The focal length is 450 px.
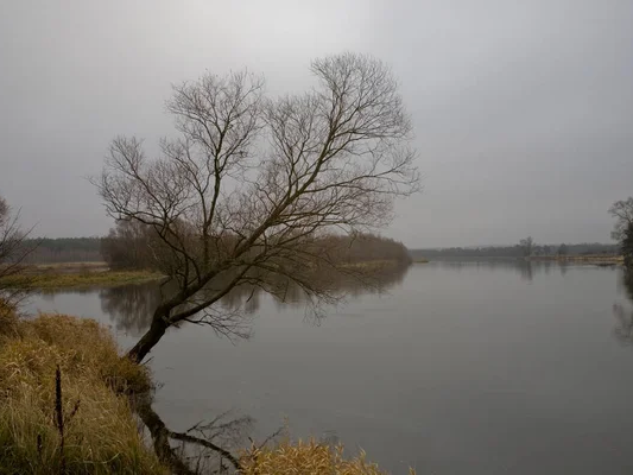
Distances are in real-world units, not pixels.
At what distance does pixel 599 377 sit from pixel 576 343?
3.38 m

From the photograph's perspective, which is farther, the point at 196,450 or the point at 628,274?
the point at 628,274

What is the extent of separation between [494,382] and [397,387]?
2116 millimetres

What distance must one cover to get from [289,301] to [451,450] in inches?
636

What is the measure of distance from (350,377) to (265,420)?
2.94 m

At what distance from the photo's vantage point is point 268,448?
5608 millimetres

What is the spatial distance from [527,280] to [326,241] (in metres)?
33.9

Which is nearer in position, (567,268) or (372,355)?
(372,355)

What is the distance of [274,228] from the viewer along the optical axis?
8.80 m

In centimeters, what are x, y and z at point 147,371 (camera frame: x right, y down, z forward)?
(-365, 290, 986)

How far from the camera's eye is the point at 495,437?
672 centimetres

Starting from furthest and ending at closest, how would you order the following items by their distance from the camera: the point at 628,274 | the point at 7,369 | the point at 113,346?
the point at 628,274
the point at 113,346
the point at 7,369

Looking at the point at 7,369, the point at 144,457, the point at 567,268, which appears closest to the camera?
the point at 144,457

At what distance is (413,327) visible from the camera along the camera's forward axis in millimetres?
15791

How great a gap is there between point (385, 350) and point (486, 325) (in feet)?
18.0

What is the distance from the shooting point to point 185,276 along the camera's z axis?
29.2ft

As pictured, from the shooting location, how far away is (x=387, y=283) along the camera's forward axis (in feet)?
113

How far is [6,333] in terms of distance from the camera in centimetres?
790

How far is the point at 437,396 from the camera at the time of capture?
28.3ft

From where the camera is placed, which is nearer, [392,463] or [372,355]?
[392,463]

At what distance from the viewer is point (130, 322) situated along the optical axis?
1721cm

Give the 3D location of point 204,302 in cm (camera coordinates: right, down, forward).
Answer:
(-230, 134, 936)

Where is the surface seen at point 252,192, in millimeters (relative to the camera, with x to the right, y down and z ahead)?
(-1244, -866, 8789)
